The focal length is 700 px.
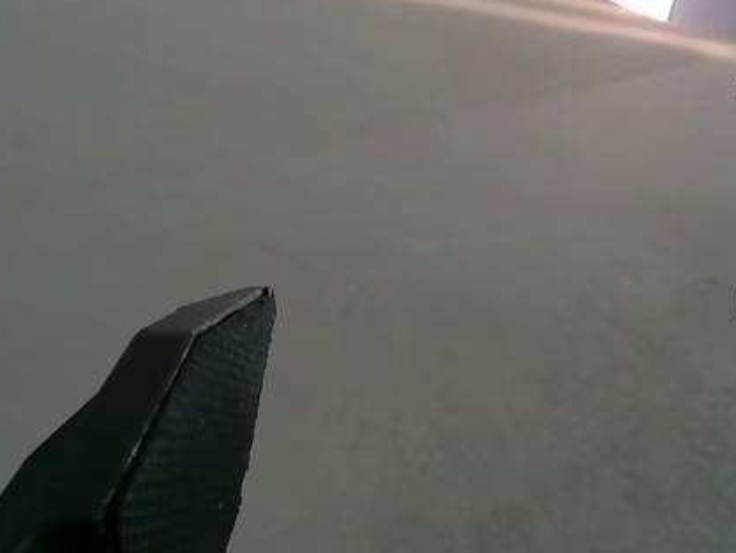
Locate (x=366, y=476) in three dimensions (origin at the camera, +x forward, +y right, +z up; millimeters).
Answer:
(175, 0, -50)

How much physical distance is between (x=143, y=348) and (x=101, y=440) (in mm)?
13

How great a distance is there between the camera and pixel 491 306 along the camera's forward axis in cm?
24.0

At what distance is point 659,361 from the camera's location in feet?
0.75

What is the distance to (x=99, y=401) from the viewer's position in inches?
2.78

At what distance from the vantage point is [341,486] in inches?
6.78

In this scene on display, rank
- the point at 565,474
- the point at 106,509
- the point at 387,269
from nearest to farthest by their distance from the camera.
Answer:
the point at 106,509 < the point at 565,474 < the point at 387,269

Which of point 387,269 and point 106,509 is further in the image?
point 387,269

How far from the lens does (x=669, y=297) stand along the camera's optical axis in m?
0.26

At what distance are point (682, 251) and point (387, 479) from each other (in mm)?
183

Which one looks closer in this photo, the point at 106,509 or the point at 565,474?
the point at 106,509

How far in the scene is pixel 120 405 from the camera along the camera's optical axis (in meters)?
0.07

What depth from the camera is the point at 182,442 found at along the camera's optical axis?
7.3 cm

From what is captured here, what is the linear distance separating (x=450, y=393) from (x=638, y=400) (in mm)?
60

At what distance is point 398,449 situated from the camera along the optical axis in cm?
18.4

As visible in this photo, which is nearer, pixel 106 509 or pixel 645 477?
pixel 106 509

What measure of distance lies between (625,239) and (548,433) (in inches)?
5.02

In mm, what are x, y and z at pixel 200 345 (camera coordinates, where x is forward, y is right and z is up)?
(78, -18, -8)

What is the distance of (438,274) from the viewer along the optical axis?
252 mm

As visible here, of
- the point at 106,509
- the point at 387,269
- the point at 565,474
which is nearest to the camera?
the point at 106,509

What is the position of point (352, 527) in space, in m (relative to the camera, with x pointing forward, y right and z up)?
(0.163, -0.003, -0.058)

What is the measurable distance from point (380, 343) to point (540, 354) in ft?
0.17

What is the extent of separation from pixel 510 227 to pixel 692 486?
13.0 cm
